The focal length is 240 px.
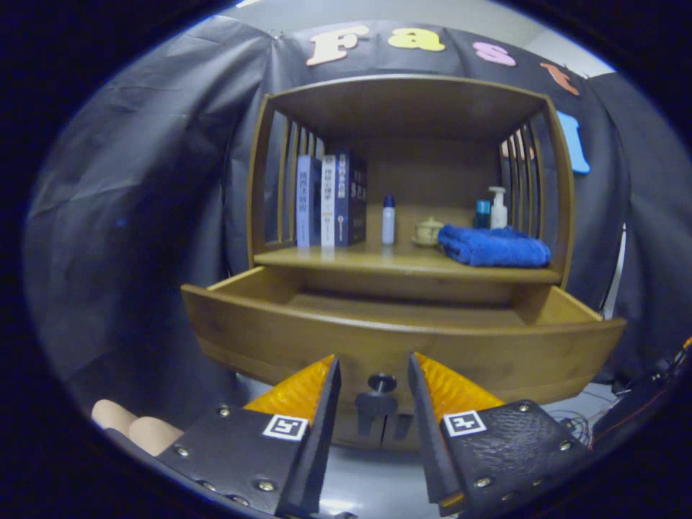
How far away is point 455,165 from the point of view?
1.903 ft

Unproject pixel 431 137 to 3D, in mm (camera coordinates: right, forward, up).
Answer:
(237, 575, 418)

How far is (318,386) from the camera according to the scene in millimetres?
99

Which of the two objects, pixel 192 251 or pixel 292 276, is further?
pixel 192 251

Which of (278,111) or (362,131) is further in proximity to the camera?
(362,131)

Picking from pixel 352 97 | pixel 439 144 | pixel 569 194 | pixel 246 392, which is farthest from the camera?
pixel 246 392

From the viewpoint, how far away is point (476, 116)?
38.2 cm

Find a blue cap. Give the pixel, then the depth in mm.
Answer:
(389, 202), 567 mm

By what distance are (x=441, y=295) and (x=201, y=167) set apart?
2.563 feet

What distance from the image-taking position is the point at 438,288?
0.41 metres

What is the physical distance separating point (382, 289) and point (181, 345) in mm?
651

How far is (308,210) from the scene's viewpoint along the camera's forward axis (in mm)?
536

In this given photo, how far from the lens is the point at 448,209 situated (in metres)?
0.61

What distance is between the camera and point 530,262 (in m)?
0.30

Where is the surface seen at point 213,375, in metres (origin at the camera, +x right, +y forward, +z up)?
(-0.482, 0.631, -0.446)

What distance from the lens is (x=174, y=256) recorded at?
57.0 centimetres

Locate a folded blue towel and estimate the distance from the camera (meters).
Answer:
[494, 247], 0.310 meters

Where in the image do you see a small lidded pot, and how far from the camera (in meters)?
[427, 231], 0.529 meters

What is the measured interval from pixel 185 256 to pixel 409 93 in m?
0.75

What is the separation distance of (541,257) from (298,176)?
54.5 centimetres

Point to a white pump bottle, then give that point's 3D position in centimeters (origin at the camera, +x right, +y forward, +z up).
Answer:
(498, 208), at (36.9, 48.2, 15.0)

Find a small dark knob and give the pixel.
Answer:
(381,381)

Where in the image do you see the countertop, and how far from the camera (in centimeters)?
[340, 258], 40.2 centimeters
